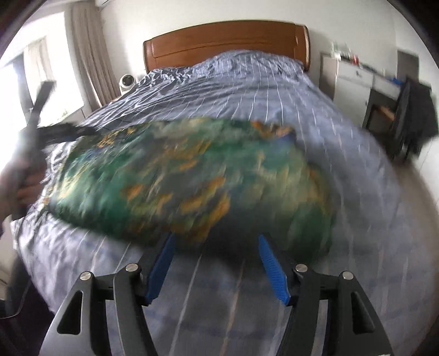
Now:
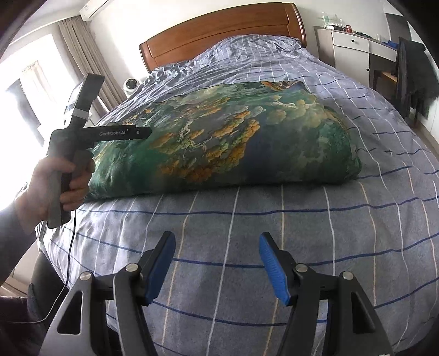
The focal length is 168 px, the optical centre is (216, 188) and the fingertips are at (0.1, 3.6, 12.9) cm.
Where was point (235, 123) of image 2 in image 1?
[205, 196]
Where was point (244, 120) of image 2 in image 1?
[215, 194]
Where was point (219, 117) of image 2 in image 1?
[191, 181]
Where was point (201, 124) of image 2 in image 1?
[171, 185]
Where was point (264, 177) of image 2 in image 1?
[231, 248]
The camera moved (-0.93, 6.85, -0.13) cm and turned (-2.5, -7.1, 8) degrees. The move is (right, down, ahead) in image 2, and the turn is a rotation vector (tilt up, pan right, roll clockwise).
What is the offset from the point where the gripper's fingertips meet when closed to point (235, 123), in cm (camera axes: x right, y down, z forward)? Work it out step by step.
Match in image 1: (205, 196)
Lens distortion: small
With the camera's turn undone = (205, 196) rotated by (2.5, 7.1, -8) degrees = (226, 189)
Disparity in y = 189 - 123 = 66 px
Pixels from centre = 189 - 188 = 1 px
Depth = (focal length × move down - pixels from centre × move ahead) / disparity = (168 × 6.85 - 1 × (-0.13)) / 66 = (1150.8 - (-0.13)) / 66 = 1150.93 / 66 = 17.4 cm
Right of the camera ≈ 2.1 cm
Down from the camera ≈ -7.3 cm
From the fingertips = (right, down, depth) - fingertips = (2.1, -7.3, 17.4) - (0.1, 3.6, 12.9) = (2.0, -10.9, 4.5) cm
Is that point where the fingertips would close? no
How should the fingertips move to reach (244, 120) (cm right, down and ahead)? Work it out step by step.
Match in image 1: (215, 194)
Lens distortion: too large to triangulate
Estimated depth ≈ 16.7 cm
Right of the camera ≈ 3.0 cm
Down from the camera ≈ -7.3 cm
From the fingertips = (right, down, depth) - fingertips = (3.0, -7.3, 16.7) - (0.1, 3.6, 12.9) = (2.9, -10.9, 3.8) cm
Is that point where the fingertips would close? no
